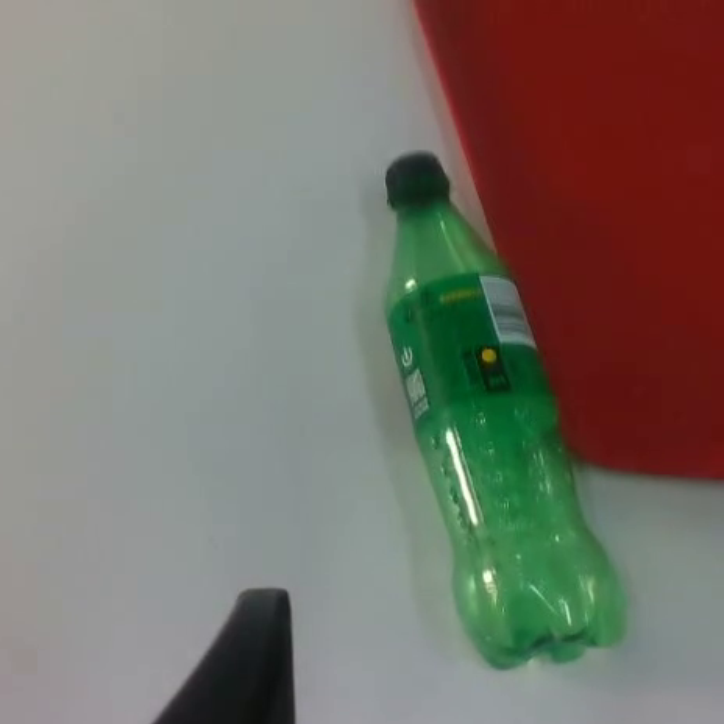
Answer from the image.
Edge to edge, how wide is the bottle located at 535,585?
58 millimeters
